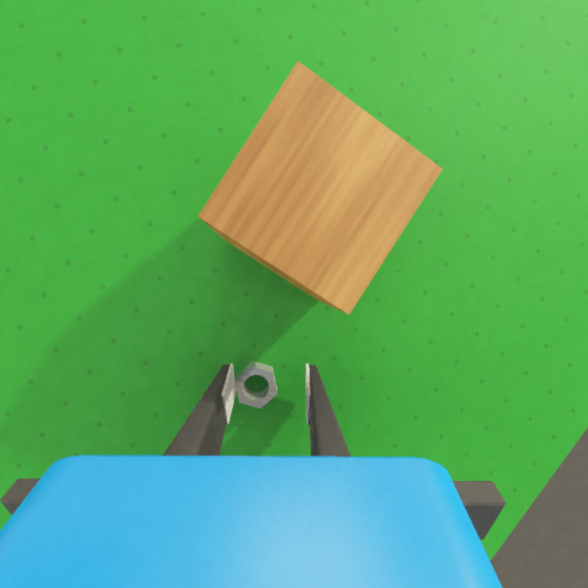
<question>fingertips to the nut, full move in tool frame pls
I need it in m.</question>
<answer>Left 0.007 m, down 0.008 m, back 0.003 m.</answer>
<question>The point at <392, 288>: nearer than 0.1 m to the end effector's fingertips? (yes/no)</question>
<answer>Yes.</answer>
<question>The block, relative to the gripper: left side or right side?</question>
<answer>Right.</answer>
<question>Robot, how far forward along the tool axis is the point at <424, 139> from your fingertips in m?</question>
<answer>Approx. 0.053 m.</answer>
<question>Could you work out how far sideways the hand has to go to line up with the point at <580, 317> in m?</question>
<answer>Right 0.150 m.</answer>
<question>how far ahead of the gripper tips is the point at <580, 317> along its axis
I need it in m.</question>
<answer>Approx. 0.027 m.</answer>
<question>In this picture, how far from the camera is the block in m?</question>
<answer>Approx. 0.077 m.</answer>
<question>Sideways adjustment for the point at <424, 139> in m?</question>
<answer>Right 0.069 m.</answer>
